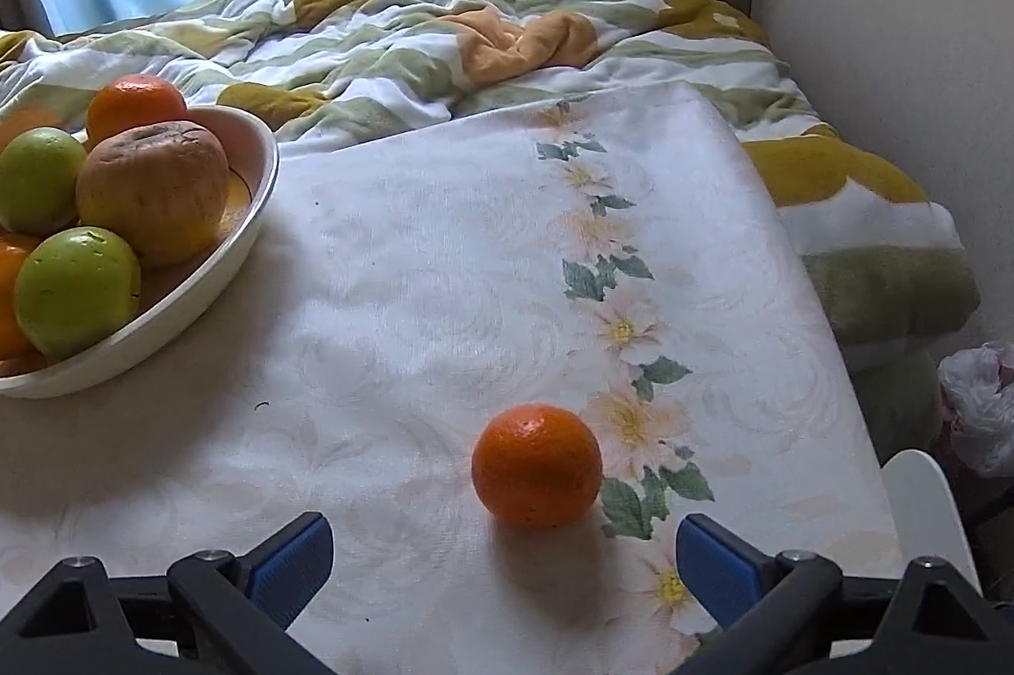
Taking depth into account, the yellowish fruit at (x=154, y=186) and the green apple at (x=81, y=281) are 0.049 meters apart.
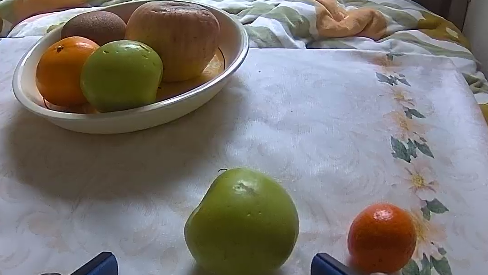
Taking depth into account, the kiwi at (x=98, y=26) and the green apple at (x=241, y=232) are 0.237 meters apart.
